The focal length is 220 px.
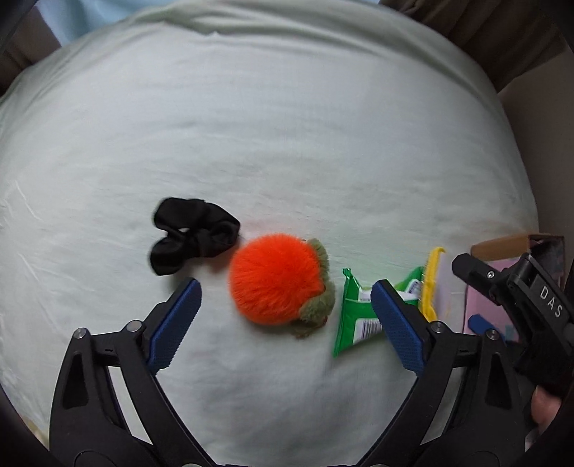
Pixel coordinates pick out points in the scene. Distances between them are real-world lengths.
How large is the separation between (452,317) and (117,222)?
0.37m

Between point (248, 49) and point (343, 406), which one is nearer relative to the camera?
point (343, 406)

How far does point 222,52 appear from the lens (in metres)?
0.23

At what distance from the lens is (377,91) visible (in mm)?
240

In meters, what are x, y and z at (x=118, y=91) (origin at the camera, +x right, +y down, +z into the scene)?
(-0.229, -0.180, 0.193)

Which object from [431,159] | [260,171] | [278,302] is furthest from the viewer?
[431,159]

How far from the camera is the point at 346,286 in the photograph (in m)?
0.16

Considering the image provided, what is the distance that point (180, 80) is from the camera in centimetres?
20.6

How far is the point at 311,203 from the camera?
19.1cm

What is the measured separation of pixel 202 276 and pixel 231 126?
0.14 meters

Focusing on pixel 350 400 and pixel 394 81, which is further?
pixel 394 81

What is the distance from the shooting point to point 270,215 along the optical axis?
0.604 ft

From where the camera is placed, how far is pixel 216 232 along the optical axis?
0.539ft

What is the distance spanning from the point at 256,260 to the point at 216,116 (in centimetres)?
15.6

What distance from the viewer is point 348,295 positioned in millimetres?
154

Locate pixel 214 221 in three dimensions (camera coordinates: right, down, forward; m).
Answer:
(-0.054, -0.002, 0.161)

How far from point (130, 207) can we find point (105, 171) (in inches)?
2.37

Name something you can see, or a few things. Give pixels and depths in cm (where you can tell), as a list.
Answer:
- beige wall [538,143]
- bed [287,125]: 20.7 cm
